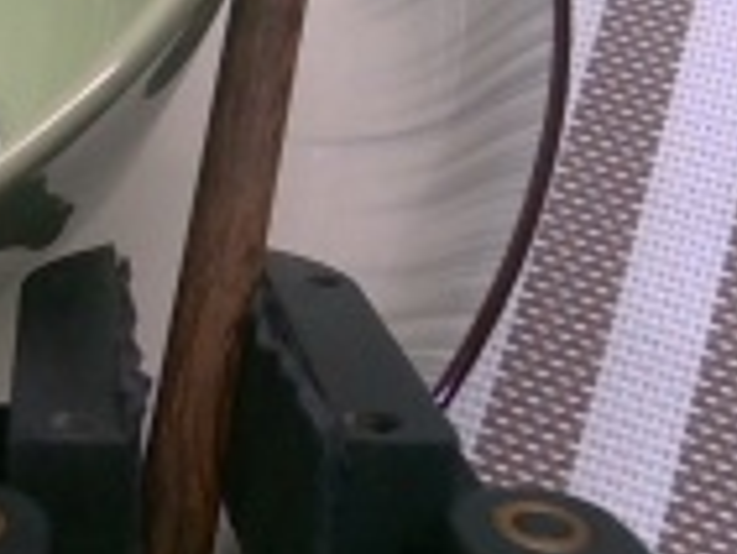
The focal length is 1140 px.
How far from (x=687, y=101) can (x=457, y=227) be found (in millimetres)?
57

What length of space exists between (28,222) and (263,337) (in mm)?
21

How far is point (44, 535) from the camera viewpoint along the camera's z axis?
0.066 metres

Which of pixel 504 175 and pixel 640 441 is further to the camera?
pixel 640 441

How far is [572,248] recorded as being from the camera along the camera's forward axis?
0.158 m

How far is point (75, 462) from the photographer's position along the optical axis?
0.233ft

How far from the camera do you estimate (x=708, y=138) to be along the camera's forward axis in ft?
0.550

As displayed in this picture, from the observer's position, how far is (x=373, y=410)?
7.7 cm

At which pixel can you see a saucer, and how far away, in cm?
[441,49], 14.2 cm

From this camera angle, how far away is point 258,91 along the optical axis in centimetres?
9.0

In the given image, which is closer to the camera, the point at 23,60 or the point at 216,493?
the point at 216,493

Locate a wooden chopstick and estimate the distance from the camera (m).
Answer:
(232, 216), 0.093 m

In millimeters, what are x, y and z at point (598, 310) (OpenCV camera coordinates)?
(28, 4, 155)

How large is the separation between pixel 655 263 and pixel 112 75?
9.9 cm

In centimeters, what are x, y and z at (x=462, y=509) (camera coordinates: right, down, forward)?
(0.5, 1.4, 7.4)

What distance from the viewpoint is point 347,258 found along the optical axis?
0.454 feet

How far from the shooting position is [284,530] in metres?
0.080
